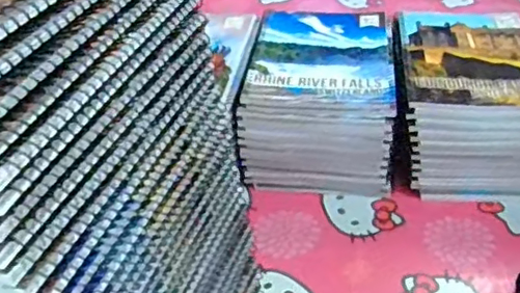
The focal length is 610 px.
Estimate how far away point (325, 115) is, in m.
0.634
